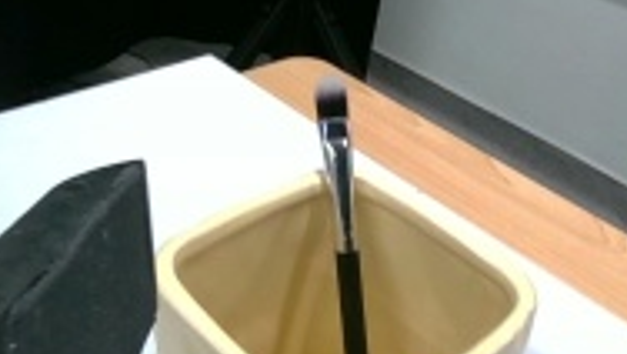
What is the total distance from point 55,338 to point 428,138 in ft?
1.444

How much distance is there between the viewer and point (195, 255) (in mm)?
199

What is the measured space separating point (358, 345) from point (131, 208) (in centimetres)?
13.9

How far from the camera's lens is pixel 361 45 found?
1.590 metres

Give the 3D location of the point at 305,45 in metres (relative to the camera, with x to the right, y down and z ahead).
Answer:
(-0.015, -0.279, 1.531)

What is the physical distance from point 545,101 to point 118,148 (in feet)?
4.143

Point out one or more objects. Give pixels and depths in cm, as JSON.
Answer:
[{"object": "brush", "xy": [345, 258], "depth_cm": 21.9}]

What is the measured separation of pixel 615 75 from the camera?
1.381 meters

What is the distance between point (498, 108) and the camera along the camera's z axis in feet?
5.304

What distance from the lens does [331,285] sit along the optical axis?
0.248 m

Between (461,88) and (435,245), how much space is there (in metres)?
1.506

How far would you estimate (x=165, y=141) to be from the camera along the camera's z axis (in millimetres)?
431

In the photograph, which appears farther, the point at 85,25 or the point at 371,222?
the point at 85,25

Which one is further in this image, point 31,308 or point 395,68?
point 395,68

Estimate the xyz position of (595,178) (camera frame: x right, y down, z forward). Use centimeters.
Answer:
(59.3, 0.3, 148.7)

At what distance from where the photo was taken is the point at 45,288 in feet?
0.232

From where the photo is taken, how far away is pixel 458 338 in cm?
21.7

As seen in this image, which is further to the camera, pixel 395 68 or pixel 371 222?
pixel 395 68
